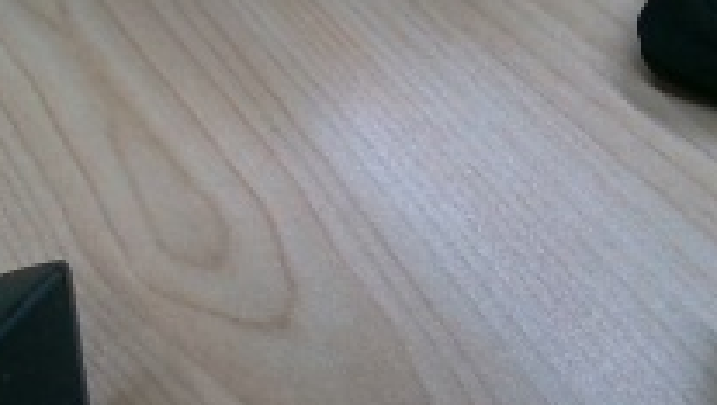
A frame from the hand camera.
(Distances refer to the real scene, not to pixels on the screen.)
distance from the spot at pixel <330, 233> to the spot at pixel <278, 299> is roughly 1.2 centimeters
distance from the spot at pixel <199, 167> to the spot at pixel <462, 247> is roughly 4.1 centimeters
distance from the spot at pixel <299, 358> to the spot at pixel <614, 133> is roughly 6.0 centimeters
From where the picture was taken, the spot at pixel <330, 233> is about 10.9 centimeters away.
The distance from the camera to the spot at pixel <614, 133> comes out to 11.8 centimeters.
The camera is separated from the spot at pixel <199, 167> by 11.5 centimeters.
